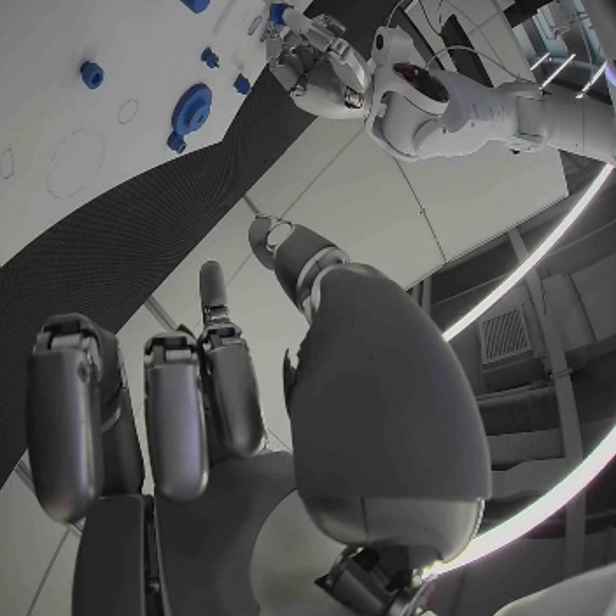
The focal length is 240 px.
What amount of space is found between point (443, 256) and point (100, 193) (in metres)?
1.727

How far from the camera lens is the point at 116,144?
164 millimetres

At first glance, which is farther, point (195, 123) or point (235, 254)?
point (235, 254)

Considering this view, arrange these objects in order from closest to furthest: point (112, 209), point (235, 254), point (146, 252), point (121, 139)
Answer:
point (121, 139) < point (112, 209) < point (146, 252) < point (235, 254)

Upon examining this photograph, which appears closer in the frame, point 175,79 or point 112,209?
point 175,79

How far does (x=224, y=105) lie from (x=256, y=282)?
894mm

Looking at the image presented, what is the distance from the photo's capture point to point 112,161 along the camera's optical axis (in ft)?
0.578

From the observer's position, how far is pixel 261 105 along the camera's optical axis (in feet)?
1.468

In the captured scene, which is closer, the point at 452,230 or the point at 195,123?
the point at 195,123

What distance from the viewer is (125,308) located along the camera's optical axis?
57.3 centimetres

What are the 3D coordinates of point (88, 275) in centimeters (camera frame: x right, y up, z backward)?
(-34.9, 4.6, -27.0)

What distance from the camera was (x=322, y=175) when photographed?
4.535ft

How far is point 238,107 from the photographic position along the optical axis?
0.362 metres

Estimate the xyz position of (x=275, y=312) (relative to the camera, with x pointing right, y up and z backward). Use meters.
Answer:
(-0.165, -0.018, -1.207)

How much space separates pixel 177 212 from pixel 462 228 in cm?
164.9

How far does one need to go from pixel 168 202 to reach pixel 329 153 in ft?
3.905

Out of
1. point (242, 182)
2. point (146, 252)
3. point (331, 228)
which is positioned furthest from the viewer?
point (331, 228)

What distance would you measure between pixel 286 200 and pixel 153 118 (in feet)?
4.152

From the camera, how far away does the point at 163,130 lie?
22.3 cm

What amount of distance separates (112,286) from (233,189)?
1.875 ft

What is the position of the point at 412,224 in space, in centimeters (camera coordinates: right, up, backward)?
(67.5, 42.5, -141.9)

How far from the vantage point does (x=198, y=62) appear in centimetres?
18.5

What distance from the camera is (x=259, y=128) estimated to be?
558 millimetres
